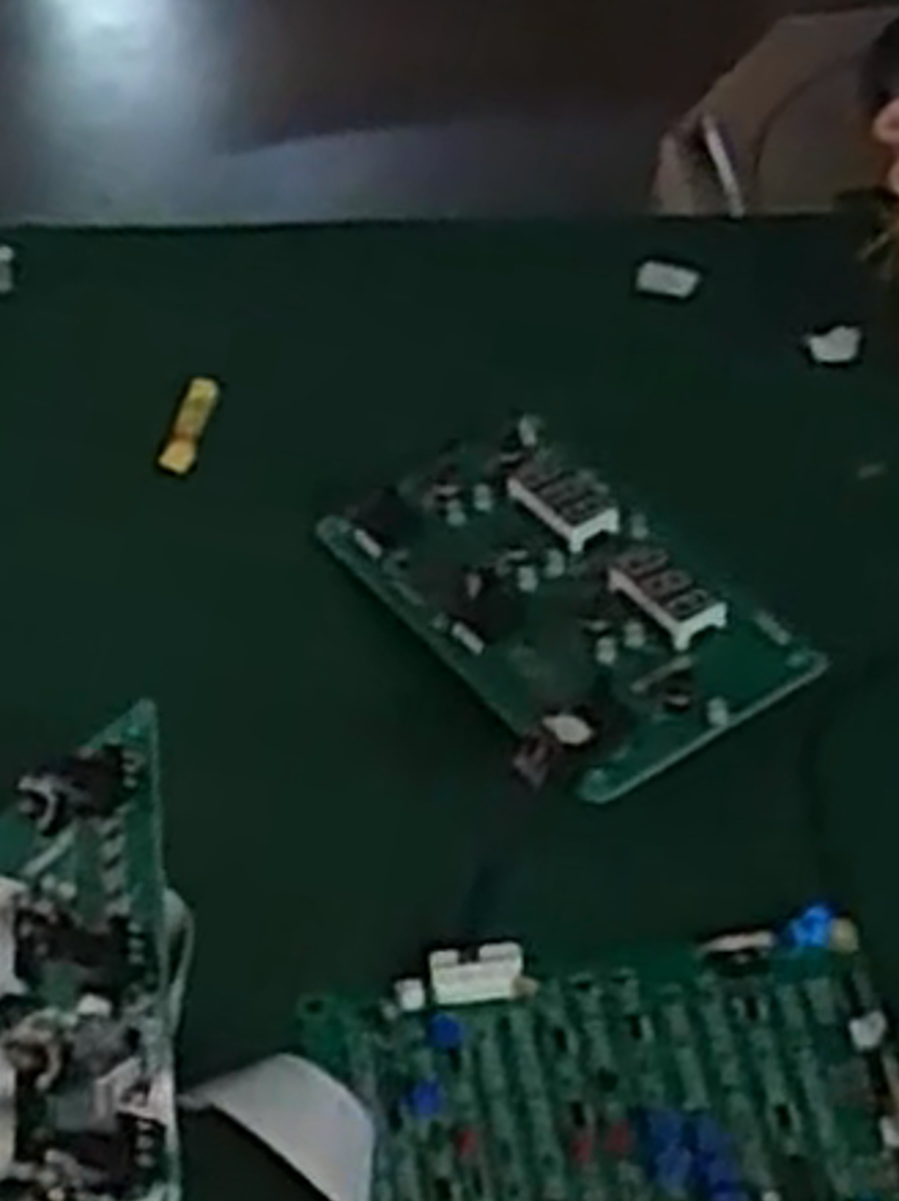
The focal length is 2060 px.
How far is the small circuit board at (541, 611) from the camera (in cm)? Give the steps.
Edges: (444, 450), (708, 750)
Actual span ≈ 13.8 cm
Span in pixels = √((708 − 444)² + (750 − 450)²) = 400 px
Depth = focal length × actual span / span in pixels = 2060 × 13.8 / 400 = 71.1 cm
